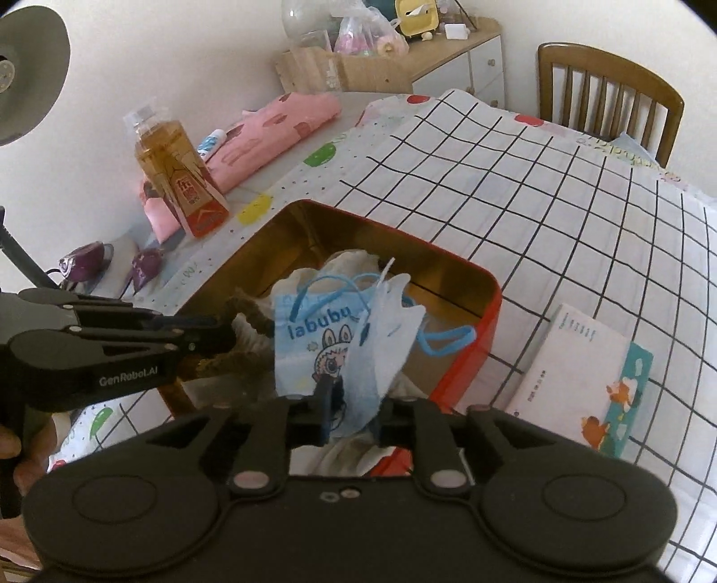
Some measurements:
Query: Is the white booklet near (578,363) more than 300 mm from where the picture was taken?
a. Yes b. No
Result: b. No
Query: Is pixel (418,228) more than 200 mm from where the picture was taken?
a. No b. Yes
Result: b. Yes
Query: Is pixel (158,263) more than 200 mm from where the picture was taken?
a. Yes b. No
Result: a. Yes
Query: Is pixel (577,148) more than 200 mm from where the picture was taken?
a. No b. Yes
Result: b. Yes
